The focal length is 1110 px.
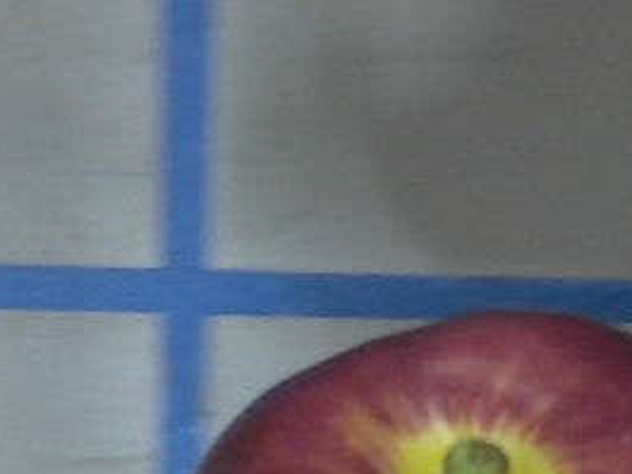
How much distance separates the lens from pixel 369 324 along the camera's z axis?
0.233 meters

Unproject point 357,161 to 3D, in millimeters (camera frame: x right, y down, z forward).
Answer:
(8, -15, 221)

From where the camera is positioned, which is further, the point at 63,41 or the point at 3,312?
the point at 3,312

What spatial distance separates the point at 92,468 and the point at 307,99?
9.6cm

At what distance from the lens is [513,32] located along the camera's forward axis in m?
0.210

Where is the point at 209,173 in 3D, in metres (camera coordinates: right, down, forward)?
(-0.021, -0.013, 0.223)

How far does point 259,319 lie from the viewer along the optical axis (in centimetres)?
23.4

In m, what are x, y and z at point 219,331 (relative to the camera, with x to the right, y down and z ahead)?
(-0.020, 0.020, 0.235)

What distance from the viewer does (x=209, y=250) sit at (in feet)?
0.751

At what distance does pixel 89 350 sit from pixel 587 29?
12.2cm

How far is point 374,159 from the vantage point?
0.723ft

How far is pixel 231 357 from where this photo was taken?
237mm

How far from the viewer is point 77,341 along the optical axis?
9.36 inches

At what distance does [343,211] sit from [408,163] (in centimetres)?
1.6

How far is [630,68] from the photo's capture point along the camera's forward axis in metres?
0.211

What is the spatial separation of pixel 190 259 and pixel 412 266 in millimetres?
46

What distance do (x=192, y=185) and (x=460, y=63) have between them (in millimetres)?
59

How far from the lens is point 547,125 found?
21.6cm

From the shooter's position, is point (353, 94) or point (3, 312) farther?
point (3, 312)
